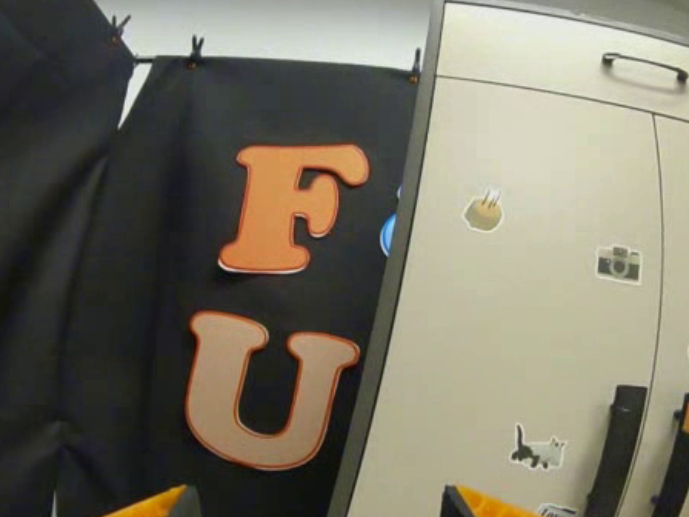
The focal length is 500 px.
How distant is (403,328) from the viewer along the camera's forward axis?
46.1 centimetres

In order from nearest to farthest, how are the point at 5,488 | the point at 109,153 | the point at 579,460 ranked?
the point at 579,460 → the point at 5,488 → the point at 109,153

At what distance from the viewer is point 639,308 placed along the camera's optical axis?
43.4 cm

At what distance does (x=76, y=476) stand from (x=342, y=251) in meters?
0.78

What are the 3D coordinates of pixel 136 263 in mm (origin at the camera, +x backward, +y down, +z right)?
(-987, 14, -446)

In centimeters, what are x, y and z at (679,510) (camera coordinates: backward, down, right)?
(-33.2, 27.5, 32.5)

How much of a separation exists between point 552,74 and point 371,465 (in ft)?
1.82

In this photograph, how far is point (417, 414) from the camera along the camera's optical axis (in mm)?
435

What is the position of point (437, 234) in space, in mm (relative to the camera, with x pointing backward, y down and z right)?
(-489, -27, 94)

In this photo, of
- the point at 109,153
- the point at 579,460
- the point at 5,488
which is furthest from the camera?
the point at 109,153

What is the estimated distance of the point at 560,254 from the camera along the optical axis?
46.6cm

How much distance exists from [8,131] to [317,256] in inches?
26.61

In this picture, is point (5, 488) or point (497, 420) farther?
point (5, 488)

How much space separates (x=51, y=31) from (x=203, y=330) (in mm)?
789

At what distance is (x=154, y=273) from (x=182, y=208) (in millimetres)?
177

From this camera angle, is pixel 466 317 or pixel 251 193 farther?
pixel 251 193

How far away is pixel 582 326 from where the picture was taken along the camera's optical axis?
1.441ft

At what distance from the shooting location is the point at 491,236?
1.581 feet

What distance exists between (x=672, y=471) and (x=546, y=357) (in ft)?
0.62

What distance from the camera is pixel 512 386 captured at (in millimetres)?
432

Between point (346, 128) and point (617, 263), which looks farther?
point (346, 128)

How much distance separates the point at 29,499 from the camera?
69.9cm

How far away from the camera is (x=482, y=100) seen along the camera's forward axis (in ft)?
1.78
